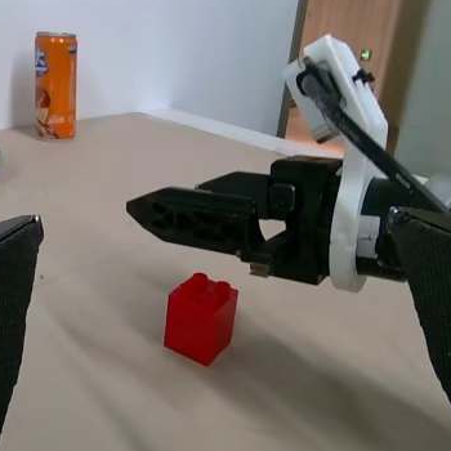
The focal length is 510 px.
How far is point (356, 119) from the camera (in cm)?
22.2
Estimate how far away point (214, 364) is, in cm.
30.4
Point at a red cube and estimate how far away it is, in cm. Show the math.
Position in the image: (201, 316)
Opposite edges: (194, 360), (206, 275)
Span in pixels = √((206 - 194)² + (360 - 275)²) = 86 px
Actual span ≈ 5.1 cm
Depth = focal length · actual span / span in pixels = 510 · 5.1 / 86 = 30.2 cm
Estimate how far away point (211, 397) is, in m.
0.28
